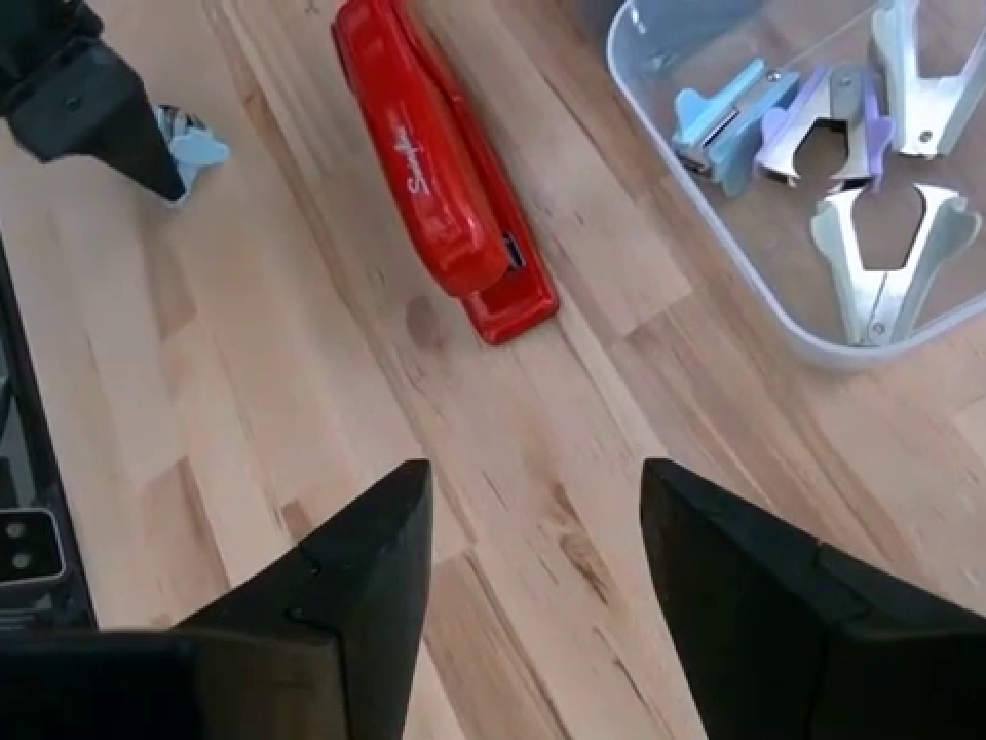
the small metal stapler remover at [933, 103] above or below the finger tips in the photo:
above
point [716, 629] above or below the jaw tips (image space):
below
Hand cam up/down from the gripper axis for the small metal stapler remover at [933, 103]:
up
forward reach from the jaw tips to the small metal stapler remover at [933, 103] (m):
0.150
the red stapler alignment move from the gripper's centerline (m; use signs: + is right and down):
(-0.023, -0.032)
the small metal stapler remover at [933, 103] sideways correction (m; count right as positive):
0.145
